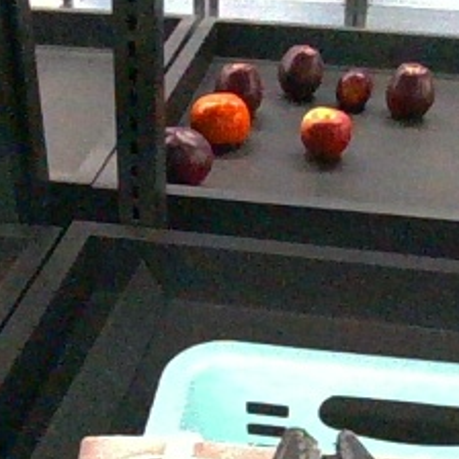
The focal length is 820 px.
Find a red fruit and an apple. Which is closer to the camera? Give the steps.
Red fruit: at (328, 128), depth ≈ 116.1 cm
Apple: at (355, 87), depth ≈ 133.3 cm
Compare the depths: 116.1 < 133.3
Closer: red fruit
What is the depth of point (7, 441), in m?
0.660
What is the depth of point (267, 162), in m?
1.171
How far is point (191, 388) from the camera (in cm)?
46.1
